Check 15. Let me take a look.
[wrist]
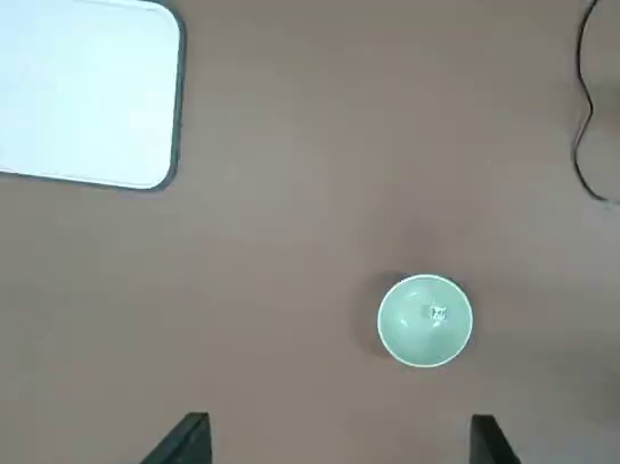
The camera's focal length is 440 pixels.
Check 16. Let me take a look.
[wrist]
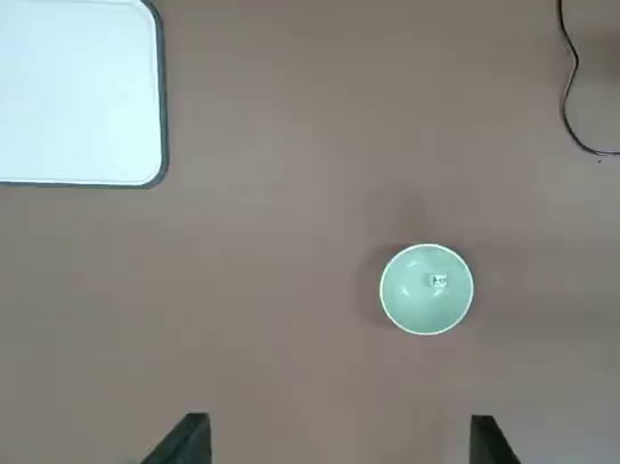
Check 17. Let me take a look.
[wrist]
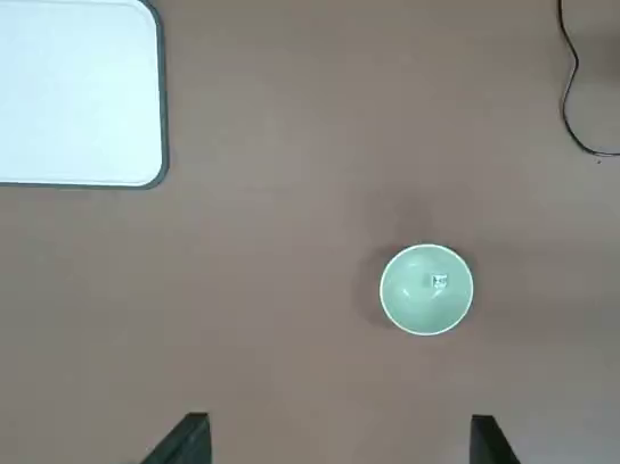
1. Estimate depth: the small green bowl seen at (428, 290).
24.2 in
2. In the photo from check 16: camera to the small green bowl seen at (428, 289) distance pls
24.2 in
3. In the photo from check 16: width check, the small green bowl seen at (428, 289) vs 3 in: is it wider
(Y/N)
Y
